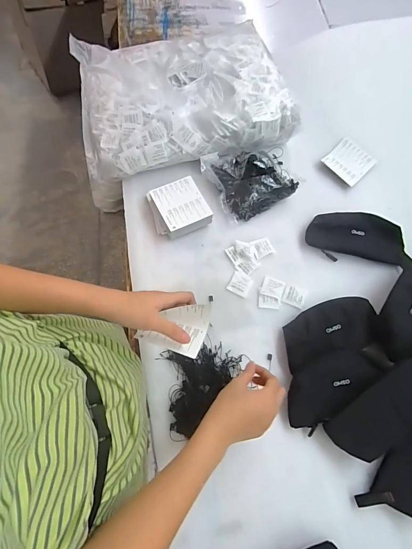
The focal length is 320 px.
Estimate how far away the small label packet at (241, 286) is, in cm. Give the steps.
Opposite edges: (245, 273), (235, 294)
Actual size: about 4.3 cm
Apparent size = sqrt((245 - 235)^2 + (294 - 273)^2) = 23 px
Depth = focal length * actual size / apparent size = 320 * 4.3 / 23 = 59.8 cm
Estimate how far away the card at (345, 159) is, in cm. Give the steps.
Opposite edges: (333, 148), (365, 175)
Actual size: about 9.4 cm
Apparent size = sqrt((365 - 333)^2 + (175 - 148)^2) = 42 px
Depth = focal length * actual size / apparent size = 320 * 9.4 / 42 = 71.6 cm
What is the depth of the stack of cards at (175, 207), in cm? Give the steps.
Opposite edges: (156, 232), (212, 211)
Actual size: about 11.7 cm
Apparent size = sqrt((212 - 156)^2 + (232 - 211)^2) = 60 px
Depth = focal length * actual size / apparent size = 320 * 11.7 / 60 = 62.4 cm
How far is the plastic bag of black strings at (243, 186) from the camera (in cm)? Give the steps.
Opposite edges: (207, 155), (246, 222)
Actual size: about 16.1 cm
Apparent size = sqrt((246 - 207)^2 + (222 - 155)^2) = 78 px
Depth = focal length * actual size / apparent size = 320 * 16.1 / 78 = 66.1 cm
